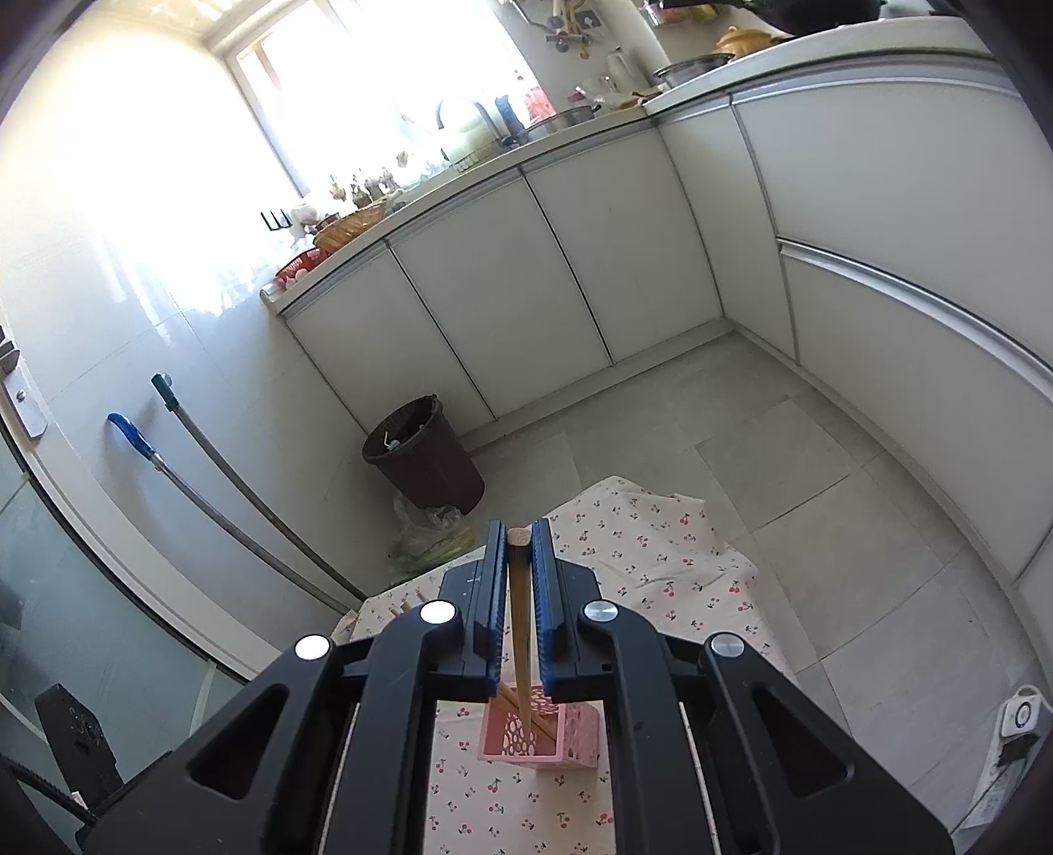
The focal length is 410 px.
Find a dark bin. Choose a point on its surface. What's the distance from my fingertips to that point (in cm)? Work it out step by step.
Where the fingertips would meet: at (522, 546), depth ≈ 12.9 cm
Dark bin: at (433, 470), depth ≈ 103.0 cm
Ahead = object depth − fingertip depth = 103.0 − 12.9 = 90.1 cm
Right of the fingertips ≈ -22.2 cm
Down from the fingertips ≈ 5.5 cm
Straight-line distance = √(ahead² + right² + down²) = √(90.1² + (-22.2)² + 5.5²) = 93.0 cm
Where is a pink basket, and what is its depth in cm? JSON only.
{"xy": [576, 749], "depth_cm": 26.8}
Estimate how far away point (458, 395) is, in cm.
122.4
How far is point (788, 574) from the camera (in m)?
0.566
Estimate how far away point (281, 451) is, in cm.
86.6
